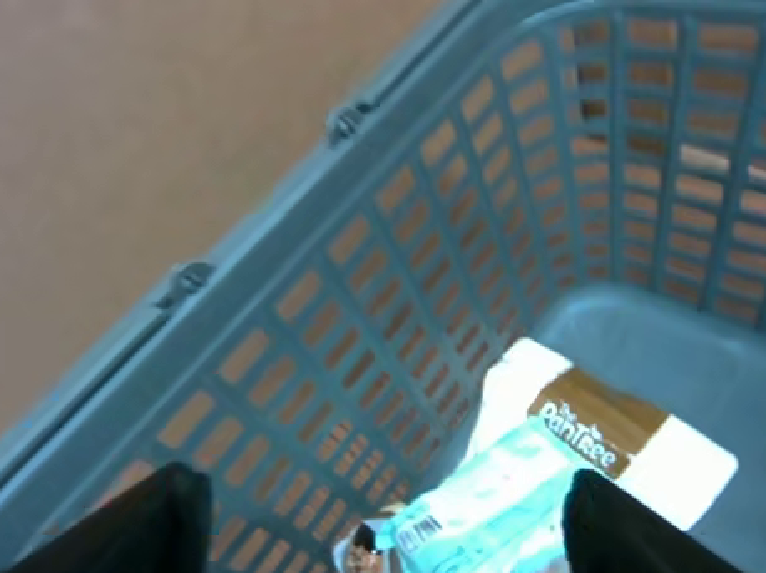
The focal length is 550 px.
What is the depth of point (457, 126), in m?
0.286
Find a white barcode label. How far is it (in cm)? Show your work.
Location: (418, 532)
Edge pixels: (400, 543), (437, 519)
Size in the image = sqrt((437 - 400)^2 + (543 - 519)^2) = 44 px
Actual size: about 2.5 cm
Depth = focal length * actual size / size in the image = 550 * 2.5 / 44 = 31.2 cm
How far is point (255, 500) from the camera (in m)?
0.276
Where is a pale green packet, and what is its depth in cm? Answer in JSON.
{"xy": [474, 537], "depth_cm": 29.8}
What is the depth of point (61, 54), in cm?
25.9
